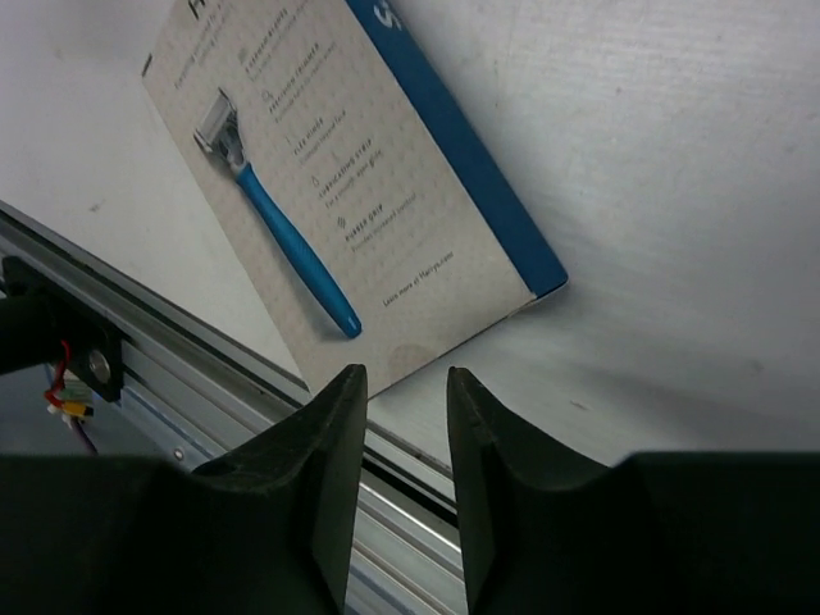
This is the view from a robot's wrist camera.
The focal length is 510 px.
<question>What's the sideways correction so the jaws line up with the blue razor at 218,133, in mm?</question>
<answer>Estimate: 77mm to the left.</answer>
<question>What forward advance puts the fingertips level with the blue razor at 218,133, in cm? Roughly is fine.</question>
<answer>Looks like 11cm.</answer>
